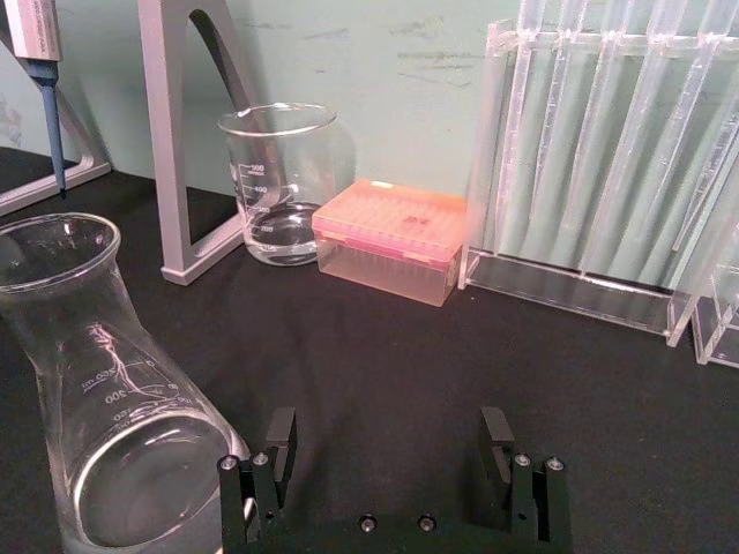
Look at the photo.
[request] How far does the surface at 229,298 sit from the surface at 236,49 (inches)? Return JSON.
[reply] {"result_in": 8.0}
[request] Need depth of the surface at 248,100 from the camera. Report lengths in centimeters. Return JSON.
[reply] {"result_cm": 39.9}
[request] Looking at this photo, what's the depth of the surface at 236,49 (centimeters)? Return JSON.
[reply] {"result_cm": 37.0}
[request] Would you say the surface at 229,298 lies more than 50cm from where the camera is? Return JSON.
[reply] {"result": false}
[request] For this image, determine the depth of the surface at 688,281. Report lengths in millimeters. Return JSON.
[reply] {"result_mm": 318}
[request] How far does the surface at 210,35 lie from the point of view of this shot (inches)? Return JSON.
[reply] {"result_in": 13.8}
